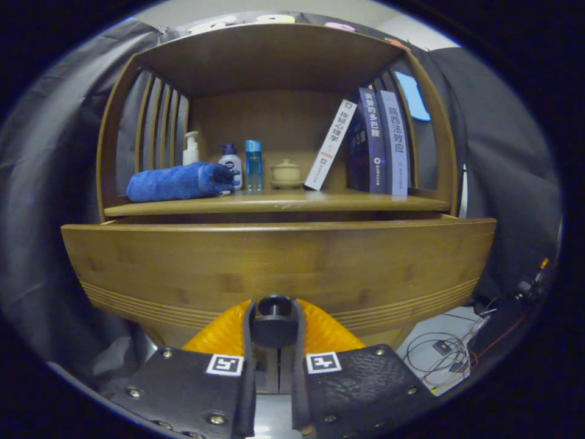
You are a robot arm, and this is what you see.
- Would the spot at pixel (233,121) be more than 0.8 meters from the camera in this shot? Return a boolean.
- False
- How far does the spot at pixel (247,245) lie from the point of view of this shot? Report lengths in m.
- Its depth is about 0.145 meters.
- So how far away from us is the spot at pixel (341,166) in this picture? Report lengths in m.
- About 0.544 meters.
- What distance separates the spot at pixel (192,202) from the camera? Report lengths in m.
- Its depth is about 0.234 meters.
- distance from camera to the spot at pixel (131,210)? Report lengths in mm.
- I'd say 208 millimeters.
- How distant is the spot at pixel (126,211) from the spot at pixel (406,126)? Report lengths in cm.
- It comes to 51.4 centimeters.
